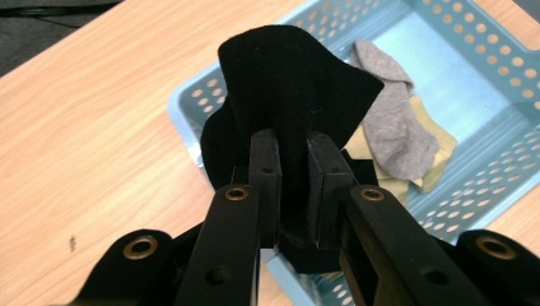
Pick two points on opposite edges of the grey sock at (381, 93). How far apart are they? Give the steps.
Real size ≈ 14.8 cm
Edges: (360, 41), (417, 177)
Apparent size = √((417 - 360)² + (177 - 41)²) = 147 px
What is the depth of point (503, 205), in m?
0.183
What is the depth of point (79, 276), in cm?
26.9
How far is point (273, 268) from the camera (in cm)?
18.4
